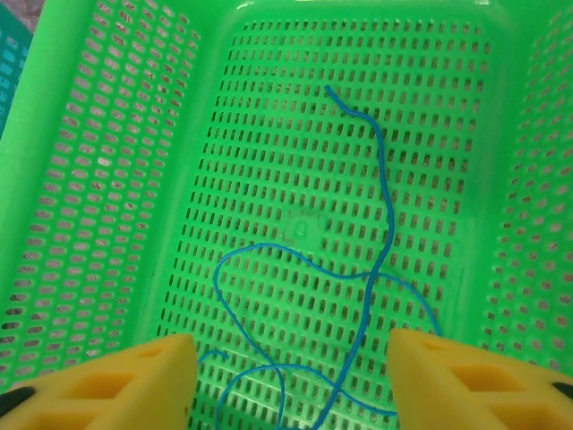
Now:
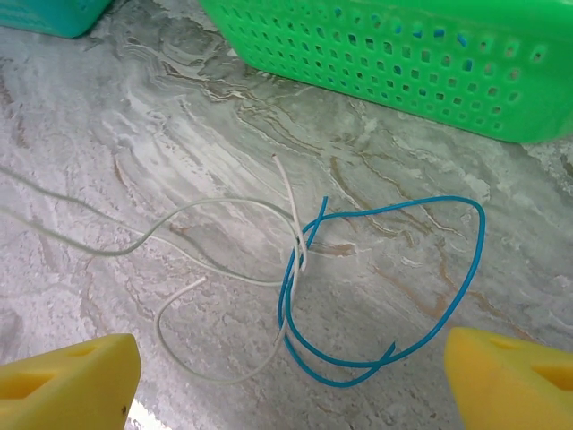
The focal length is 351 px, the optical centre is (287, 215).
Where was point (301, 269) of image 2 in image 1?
out of view
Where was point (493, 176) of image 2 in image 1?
out of view
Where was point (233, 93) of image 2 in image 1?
out of view
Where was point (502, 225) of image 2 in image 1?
out of view
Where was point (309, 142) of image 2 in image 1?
out of view
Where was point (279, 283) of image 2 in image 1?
out of view
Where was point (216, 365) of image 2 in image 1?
out of view
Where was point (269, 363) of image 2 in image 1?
out of view
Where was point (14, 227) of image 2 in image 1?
out of view
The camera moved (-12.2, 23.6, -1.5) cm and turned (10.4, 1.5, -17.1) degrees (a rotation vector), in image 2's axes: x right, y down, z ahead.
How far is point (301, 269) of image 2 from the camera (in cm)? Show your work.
Match in image 1: out of view, so can't triangulate
Depth ≈ 16.2 cm
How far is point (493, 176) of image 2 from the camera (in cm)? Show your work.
Match in image 1: out of view, so can't triangulate
Depth ≈ 16.0 cm
